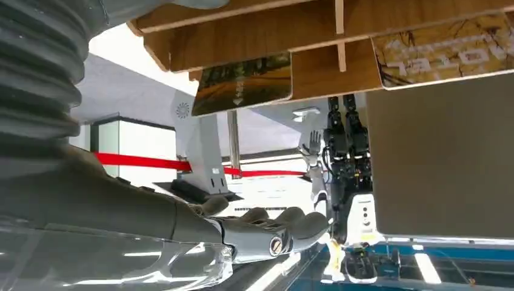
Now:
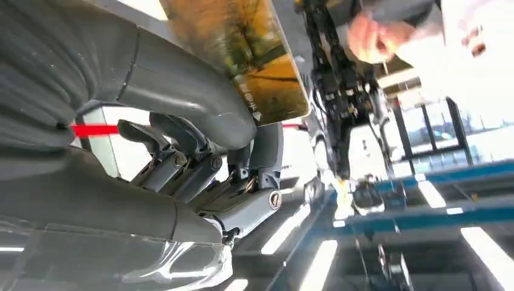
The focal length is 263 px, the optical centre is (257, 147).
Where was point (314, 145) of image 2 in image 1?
[316, 202]
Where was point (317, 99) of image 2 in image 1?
[325, 158]
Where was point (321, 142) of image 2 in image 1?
[323, 201]
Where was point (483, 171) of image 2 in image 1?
[484, 253]
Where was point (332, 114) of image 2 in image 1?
[338, 175]
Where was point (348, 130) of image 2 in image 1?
[351, 193]
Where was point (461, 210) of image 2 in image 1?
out of view
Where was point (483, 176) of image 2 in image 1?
[484, 259]
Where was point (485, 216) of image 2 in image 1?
out of view
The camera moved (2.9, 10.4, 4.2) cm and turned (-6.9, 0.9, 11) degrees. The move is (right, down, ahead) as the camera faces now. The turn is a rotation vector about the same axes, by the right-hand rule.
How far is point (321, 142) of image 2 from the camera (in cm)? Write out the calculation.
In image 1: (323, 201)
Lens distortion: small
With the camera's turn undone = (323, 201) rotated by (6.9, -0.9, -11) degrees = (324, 156)
Parallax in y = 156 - 142 = 14 px
Pixels from centre = 156 - 147 = 9 px
Depth = (focal length * move down - pixels from centre * move ahead) / parallax = (263 * 10.4 - 9 * 4.2) / 14 = (2735.2 - 37.8) / 14 = 2697.4 / 14 = 192.7 cm
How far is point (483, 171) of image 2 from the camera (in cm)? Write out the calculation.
In image 1: (484, 253)
Lens distortion: small
With the camera's turn undone = (484, 253) rotated by (6.9, -0.9, -11) degrees = (483, 175)
Parallax in y = 175 - 171 = 4 px, too small to triangulate
Depth by eye: about 582.0 cm
